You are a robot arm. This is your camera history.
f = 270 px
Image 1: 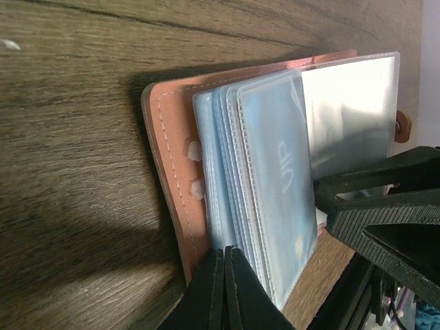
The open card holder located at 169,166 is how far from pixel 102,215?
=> They're about 22 millimetres apart.
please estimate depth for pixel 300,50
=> Depth: 147 millimetres.
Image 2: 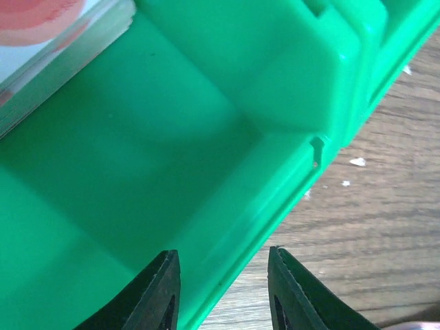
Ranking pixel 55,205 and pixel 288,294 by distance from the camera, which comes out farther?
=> My answer is pixel 55,205.
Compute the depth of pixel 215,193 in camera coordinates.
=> Depth: 143 millimetres.
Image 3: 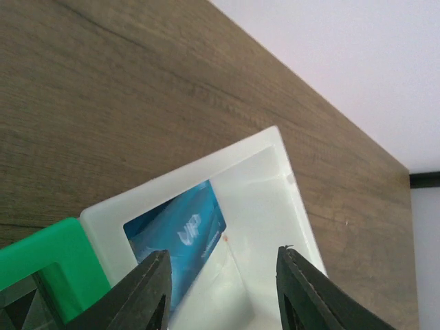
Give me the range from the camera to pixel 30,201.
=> Its depth is about 143 millimetres.
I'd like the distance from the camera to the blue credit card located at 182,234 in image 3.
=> The depth is 174 millimetres.
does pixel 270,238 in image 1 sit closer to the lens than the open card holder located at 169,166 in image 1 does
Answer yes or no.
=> no
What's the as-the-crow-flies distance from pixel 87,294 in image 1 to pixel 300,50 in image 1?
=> Best guess: 147 millimetres.
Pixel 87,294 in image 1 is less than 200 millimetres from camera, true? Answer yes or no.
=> yes
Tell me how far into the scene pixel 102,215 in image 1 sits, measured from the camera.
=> Approximately 71 millimetres.
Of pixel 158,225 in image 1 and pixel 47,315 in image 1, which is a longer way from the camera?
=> Pixel 158,225 in image 1, by depth.
